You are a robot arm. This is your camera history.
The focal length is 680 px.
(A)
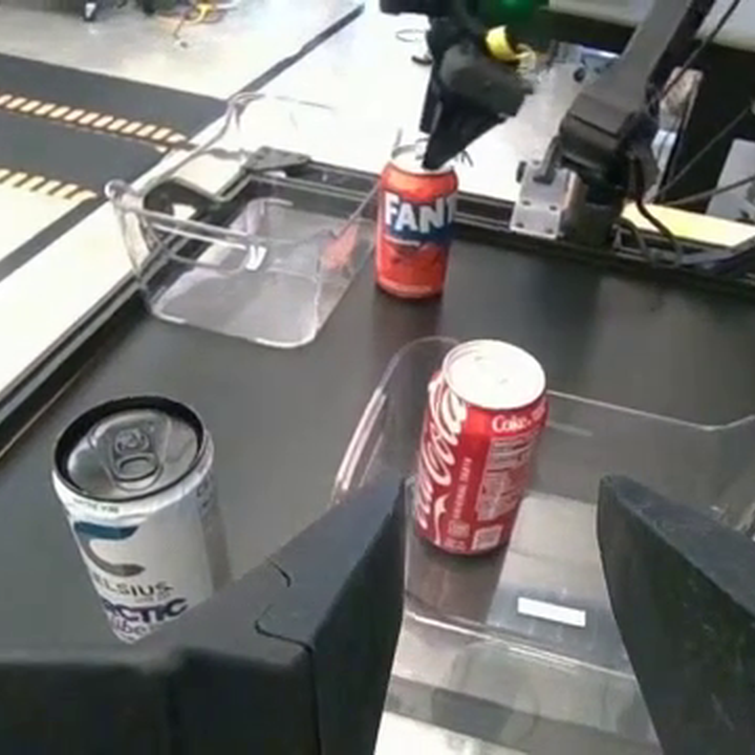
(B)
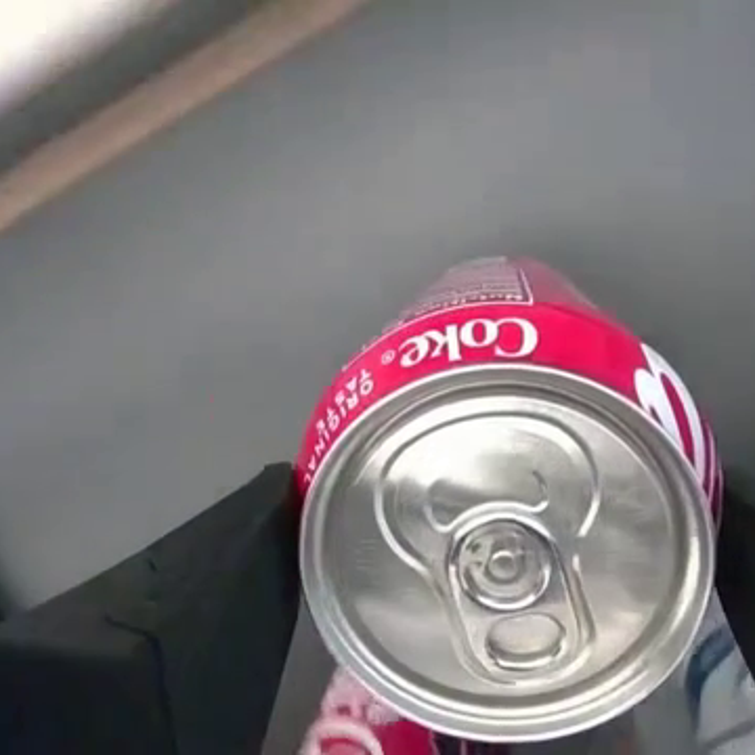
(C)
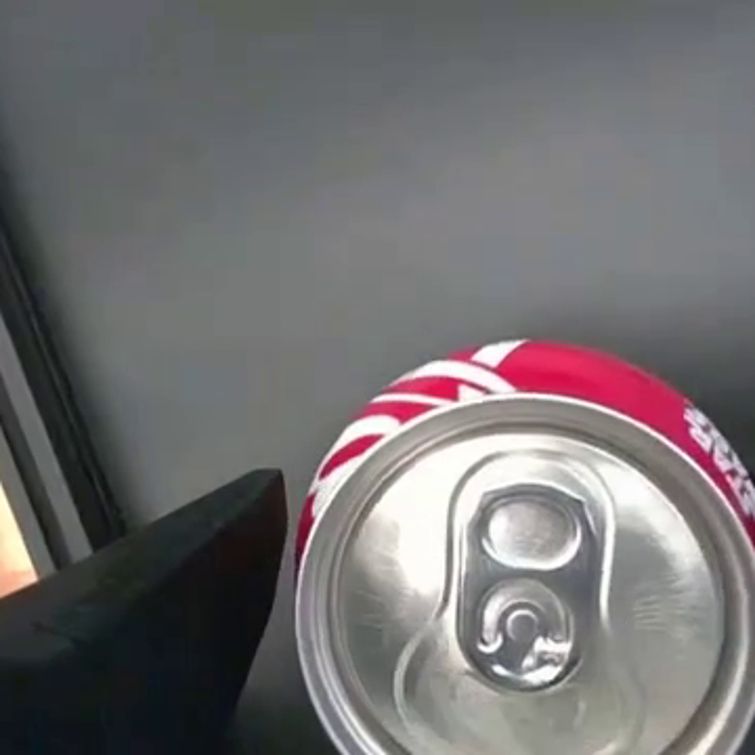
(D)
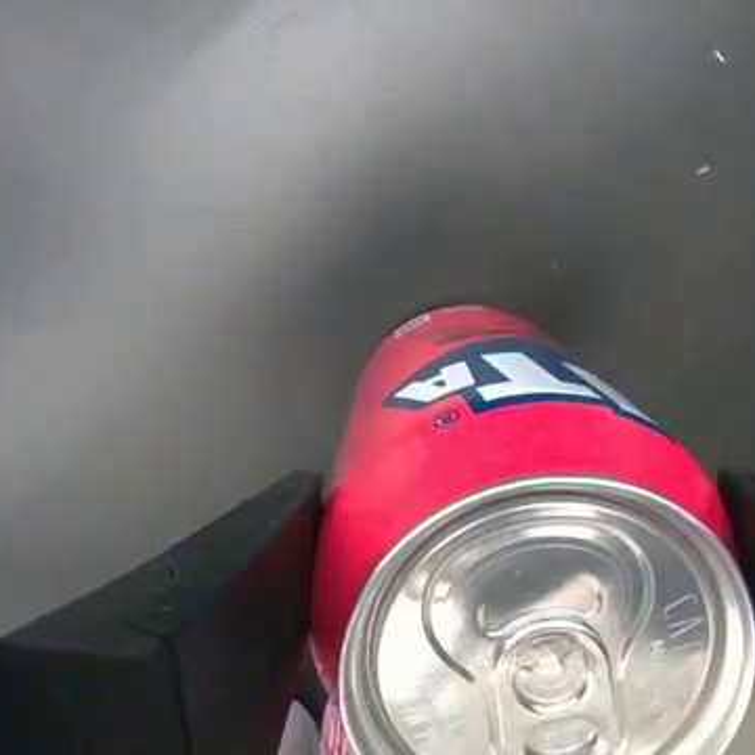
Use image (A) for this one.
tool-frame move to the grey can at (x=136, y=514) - Left: 125 millimetres, down: 72 millimetres, forward: 117 millimetres.
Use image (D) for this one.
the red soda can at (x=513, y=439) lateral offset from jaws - Left: 3 millimetres.
